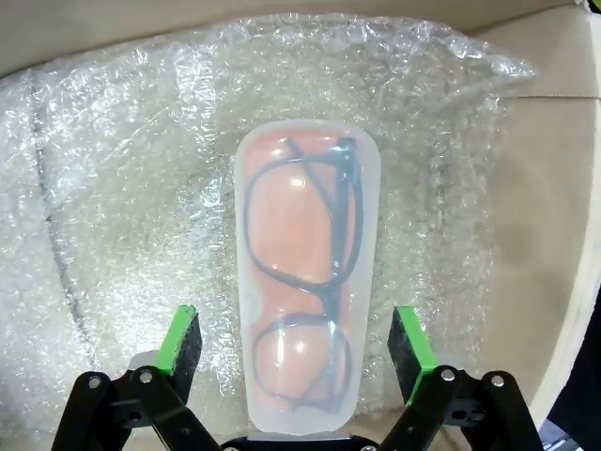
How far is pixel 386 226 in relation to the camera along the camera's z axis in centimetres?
15.8

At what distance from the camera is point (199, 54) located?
124 mm

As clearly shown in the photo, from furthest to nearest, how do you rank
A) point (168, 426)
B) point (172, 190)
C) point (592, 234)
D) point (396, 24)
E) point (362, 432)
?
1. point (362, 432)
2. point (172, 190)
3. point (396, 24)
4. point (592, 234)
5. point (168, 426)

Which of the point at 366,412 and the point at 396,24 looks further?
the point at 366,412

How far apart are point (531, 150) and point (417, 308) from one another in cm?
10.3

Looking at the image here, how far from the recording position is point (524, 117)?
0.113 m

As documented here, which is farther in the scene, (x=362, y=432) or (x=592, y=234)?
(x=362, y=432)

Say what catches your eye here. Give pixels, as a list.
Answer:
- pink glasses case [301, 272]

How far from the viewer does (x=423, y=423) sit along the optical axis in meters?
0.075

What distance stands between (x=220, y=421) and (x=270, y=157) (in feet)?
0.531

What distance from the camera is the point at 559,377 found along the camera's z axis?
0.390 feet

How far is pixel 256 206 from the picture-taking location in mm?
142

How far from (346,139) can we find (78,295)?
15.2 cm

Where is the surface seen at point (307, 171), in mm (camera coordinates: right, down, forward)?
(3, -25, 140)

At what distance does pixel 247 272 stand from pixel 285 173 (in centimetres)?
4.6

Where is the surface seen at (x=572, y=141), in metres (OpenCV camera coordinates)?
(0.099, -0.033, 0.092)

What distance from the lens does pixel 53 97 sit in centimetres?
11.7

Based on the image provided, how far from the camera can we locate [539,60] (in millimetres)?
97
